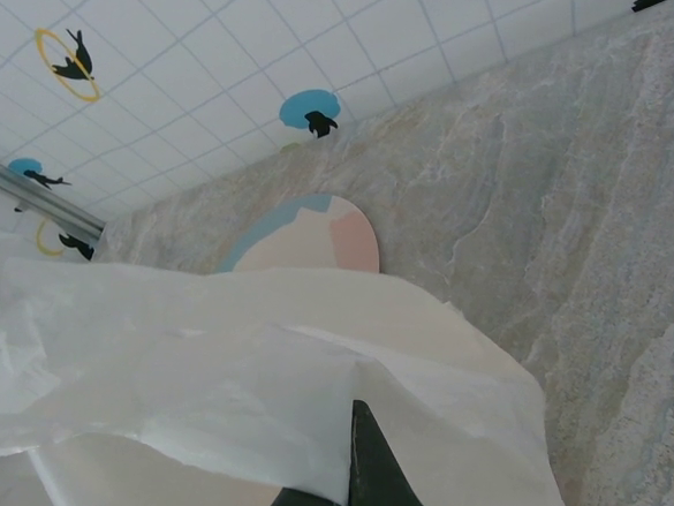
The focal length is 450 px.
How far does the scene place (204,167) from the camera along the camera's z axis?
0.732 meters

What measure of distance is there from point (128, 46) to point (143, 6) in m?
0.066

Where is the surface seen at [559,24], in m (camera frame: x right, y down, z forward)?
(0.230, -0.236, 0.466)

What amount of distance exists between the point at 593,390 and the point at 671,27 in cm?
32.6

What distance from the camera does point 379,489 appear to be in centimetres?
6.0

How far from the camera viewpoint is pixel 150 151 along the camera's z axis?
712 millimetres

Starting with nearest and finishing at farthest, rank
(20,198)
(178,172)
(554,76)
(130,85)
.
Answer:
(554,76) → (130,85) → (178,172) → (20,198)

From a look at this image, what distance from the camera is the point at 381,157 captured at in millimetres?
523

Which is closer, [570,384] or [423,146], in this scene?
[570,384]

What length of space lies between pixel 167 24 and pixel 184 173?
0.899ft

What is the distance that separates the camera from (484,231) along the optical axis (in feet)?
1.317

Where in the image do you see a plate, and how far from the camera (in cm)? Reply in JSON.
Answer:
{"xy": [310, 239], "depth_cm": 51.9}

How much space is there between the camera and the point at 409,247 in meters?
0.440

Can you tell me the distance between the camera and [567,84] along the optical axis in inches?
16.75

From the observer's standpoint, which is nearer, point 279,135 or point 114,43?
point 114,43

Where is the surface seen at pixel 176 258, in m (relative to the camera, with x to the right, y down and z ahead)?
(-0.239, 0.009, 0.671)

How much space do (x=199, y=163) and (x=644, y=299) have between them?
62.6 centimetres

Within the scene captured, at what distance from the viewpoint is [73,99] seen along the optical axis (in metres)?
0.630
